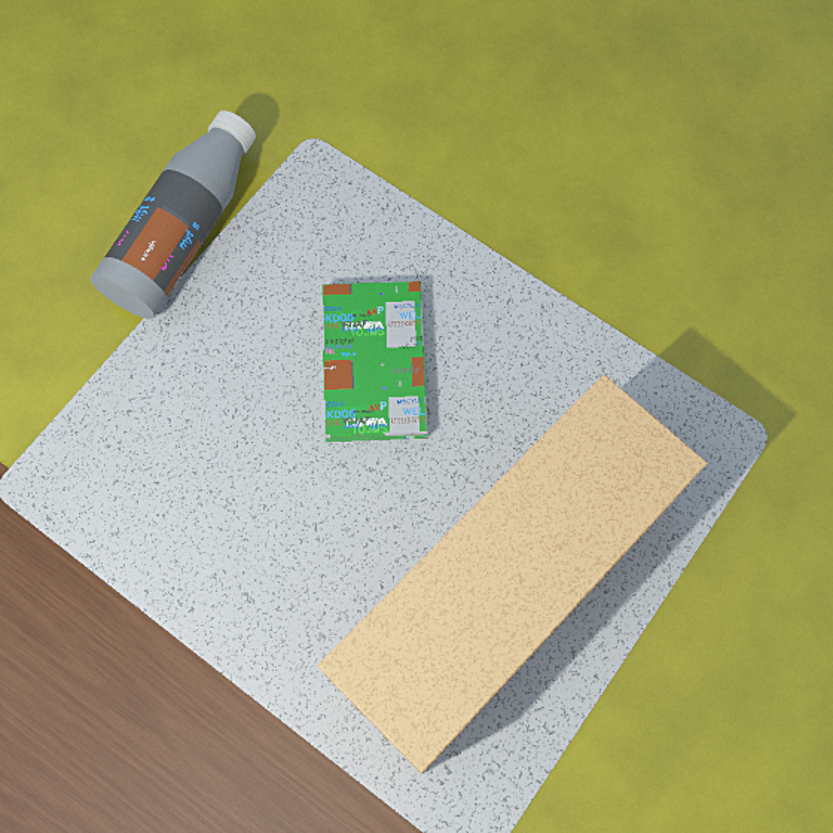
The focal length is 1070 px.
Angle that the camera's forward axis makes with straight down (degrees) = 19°
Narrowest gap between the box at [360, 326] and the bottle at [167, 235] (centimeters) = 8.4 cm
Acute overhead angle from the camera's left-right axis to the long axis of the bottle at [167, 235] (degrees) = 63°
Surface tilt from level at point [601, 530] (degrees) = 0°
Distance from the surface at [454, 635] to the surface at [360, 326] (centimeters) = 22.7 cm
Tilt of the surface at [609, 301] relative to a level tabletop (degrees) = 0°
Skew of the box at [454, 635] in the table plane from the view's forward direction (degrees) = 45°
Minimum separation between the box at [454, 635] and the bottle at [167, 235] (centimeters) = 24.5 cm
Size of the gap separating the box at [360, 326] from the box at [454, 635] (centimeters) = 6.3 cm
